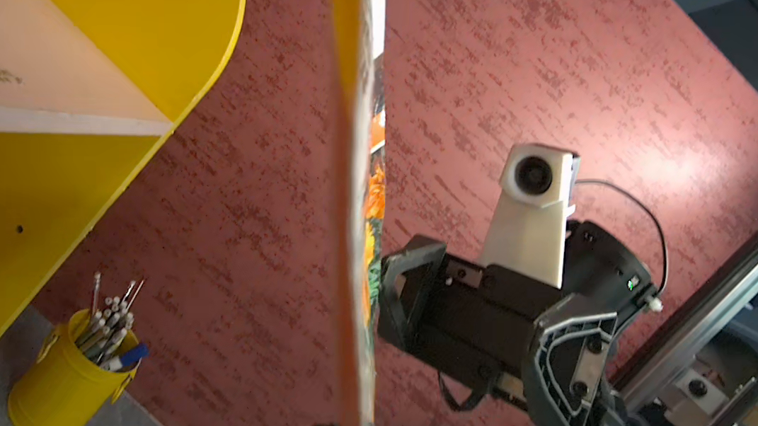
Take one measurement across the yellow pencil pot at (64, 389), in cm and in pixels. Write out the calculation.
Real size ≈ 9.0 cm
Opposite edges: (39, 355), (92, 416)
Size in the image = √((92 − 39)² + (416 − 355)²) = 81 px
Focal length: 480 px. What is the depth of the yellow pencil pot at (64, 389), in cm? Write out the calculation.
Distance = focal length × real size / size in the image = 480 × 9.0 / 81 = 53.3 cm
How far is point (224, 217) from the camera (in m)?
0.731
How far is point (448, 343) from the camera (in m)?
0.280
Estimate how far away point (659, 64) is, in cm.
69.6
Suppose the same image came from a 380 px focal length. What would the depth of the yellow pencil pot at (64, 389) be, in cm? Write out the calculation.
Distance = focal length × real size / size in the image = 380 × 9.0 / 81 = 42.2 cm
